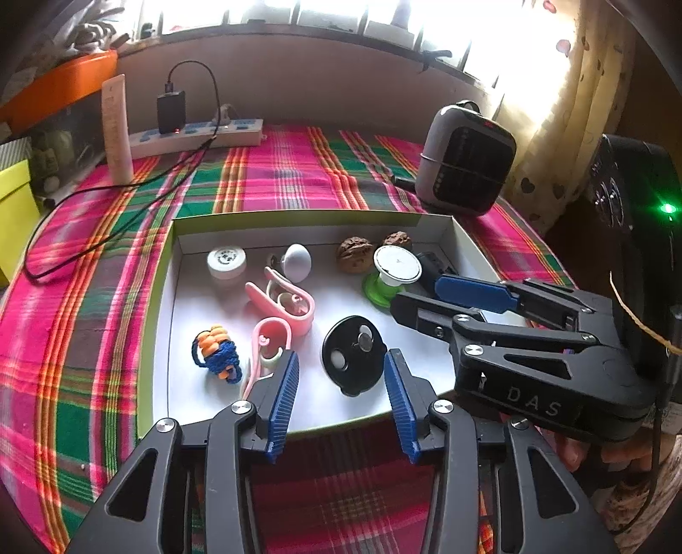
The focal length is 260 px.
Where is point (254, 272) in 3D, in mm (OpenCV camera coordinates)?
(-62, -12, 182)

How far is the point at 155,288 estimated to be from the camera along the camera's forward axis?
0.12 meters

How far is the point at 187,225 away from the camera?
0.534 feet

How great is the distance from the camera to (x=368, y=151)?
396 mm

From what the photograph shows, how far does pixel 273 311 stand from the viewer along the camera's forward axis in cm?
15.2

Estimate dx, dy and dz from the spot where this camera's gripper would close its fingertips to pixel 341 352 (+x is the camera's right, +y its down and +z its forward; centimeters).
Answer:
(0.1, -0.3, 0.1)

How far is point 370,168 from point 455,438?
1.165 ft

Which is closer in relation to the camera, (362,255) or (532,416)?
(532,416)

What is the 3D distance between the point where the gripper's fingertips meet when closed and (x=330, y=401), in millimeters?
28

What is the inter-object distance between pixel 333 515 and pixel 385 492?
0.03 m

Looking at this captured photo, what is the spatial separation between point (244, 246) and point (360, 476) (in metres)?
0.18

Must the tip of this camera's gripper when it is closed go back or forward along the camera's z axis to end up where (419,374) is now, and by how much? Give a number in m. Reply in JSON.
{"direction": "forward", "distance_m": 0.026}

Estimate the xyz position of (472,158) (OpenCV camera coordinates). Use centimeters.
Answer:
(14.9, -14.9, 24.5)

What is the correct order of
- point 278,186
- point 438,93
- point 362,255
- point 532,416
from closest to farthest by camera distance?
point 532,416 < point 362,255 < point 278,186 < point 438,93

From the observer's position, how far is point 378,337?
5.42 inches

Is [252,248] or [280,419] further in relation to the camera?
[252,248]

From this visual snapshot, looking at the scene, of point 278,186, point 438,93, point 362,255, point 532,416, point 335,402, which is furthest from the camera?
point 438,93

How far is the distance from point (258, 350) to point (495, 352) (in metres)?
0.11

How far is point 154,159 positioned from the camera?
27.9cm

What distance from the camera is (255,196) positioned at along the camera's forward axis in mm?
245

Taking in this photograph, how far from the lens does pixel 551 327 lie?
117 millimetres

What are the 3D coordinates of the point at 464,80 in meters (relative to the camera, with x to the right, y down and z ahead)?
(0.313, -0.529, 0.452)

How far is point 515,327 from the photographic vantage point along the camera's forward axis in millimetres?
91

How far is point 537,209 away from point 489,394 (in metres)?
0.87

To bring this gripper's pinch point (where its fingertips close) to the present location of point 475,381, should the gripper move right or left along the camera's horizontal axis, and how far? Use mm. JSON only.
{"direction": "right", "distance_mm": 47}

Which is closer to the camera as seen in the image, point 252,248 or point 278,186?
point 252,248

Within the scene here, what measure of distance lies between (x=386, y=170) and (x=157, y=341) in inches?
13.95
